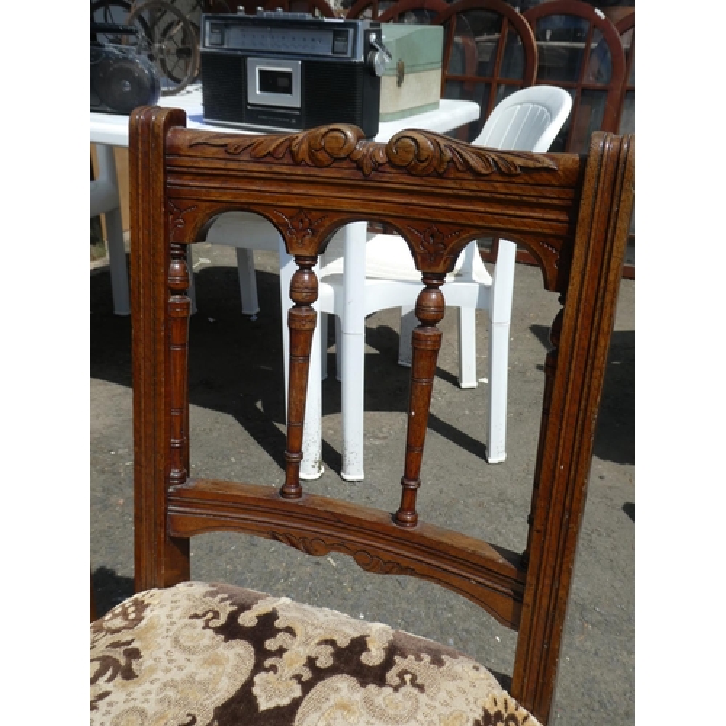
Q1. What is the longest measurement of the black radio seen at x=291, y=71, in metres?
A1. Approx. 0.33 m

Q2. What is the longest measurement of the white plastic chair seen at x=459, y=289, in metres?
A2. Approx. 0.87 m

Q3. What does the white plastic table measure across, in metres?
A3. Approx. 0.80 m

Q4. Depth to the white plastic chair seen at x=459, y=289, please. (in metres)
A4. Approx. 2.23 m

